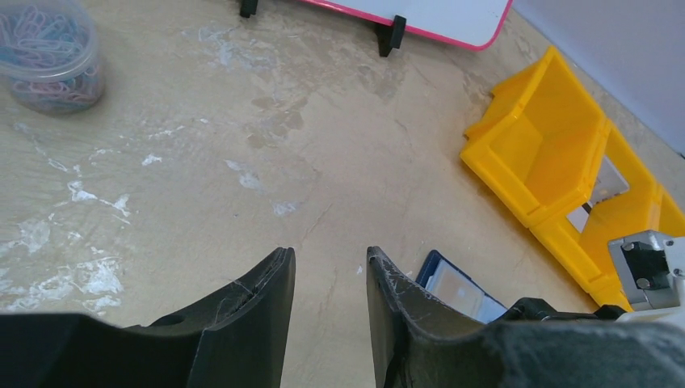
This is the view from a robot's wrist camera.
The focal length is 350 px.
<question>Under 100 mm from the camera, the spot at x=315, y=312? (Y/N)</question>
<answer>N.</answer>
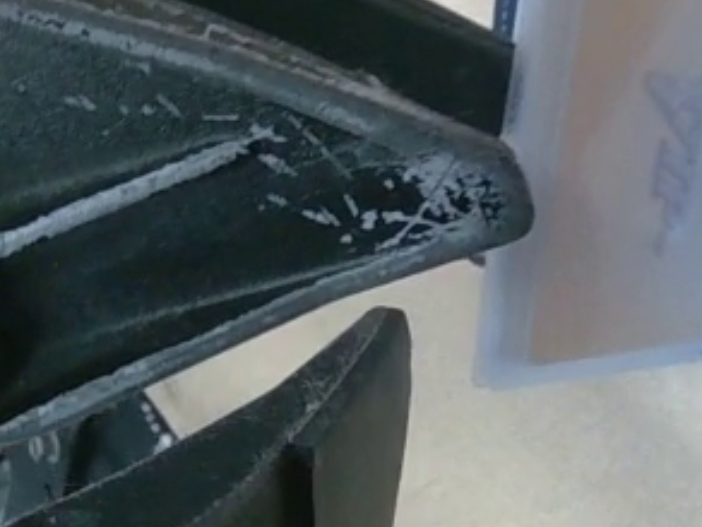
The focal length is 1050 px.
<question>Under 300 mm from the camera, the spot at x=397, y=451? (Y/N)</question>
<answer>Y.</answer>
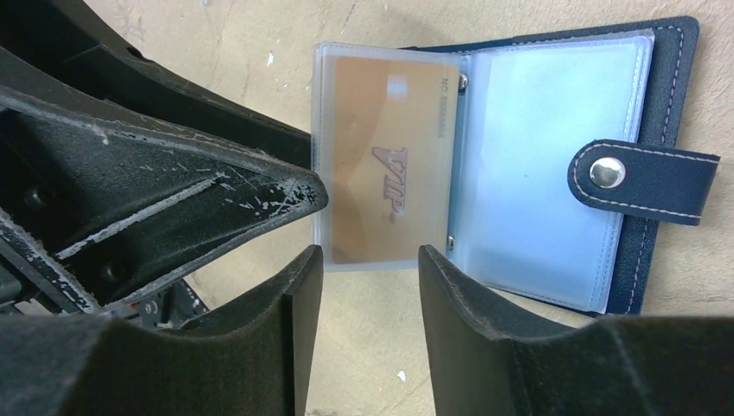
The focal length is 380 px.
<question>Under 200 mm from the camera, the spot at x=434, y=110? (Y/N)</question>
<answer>Y.</answer>
